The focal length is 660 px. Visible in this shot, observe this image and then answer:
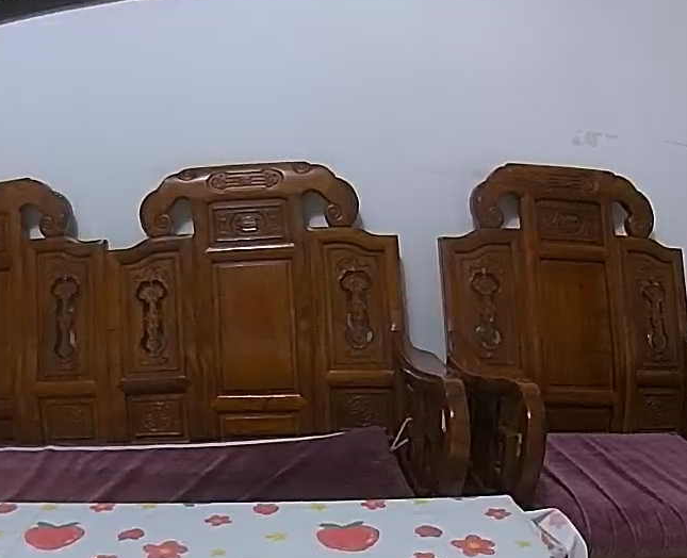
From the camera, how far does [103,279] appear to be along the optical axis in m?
1.529

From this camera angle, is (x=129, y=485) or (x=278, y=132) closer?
(x=129, y=485)

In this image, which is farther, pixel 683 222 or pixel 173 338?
pixel 683 222

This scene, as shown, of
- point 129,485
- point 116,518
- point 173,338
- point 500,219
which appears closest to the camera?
point 116,518

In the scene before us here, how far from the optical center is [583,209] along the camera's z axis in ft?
5.333

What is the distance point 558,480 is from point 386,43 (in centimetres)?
109.2

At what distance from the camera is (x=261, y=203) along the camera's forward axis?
1.579 m

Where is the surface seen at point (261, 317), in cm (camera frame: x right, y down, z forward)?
(-19.3, 9.2, 153.8)

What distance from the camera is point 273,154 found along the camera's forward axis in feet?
5.262

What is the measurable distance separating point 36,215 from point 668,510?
1.569 m

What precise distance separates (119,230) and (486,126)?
0.966 metres

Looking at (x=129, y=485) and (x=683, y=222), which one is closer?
(x=129, y=485)

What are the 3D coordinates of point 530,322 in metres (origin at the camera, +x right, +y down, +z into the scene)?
(0.467, 0.085, 1.586)

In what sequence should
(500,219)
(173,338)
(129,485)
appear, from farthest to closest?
(500,219) → (173,338) → (129,485)

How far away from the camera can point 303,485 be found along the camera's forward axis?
1.211 metres

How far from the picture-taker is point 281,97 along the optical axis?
5.249ft

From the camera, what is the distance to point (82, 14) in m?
1.546

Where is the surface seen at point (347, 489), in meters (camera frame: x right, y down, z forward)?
(0.015, 0.390, 1.195)

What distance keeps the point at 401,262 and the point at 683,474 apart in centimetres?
81.0

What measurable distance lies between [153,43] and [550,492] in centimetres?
135.8

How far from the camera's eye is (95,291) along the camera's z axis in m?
1.522

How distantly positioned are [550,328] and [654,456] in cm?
40.7

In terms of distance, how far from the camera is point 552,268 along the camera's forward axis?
63.21 inches
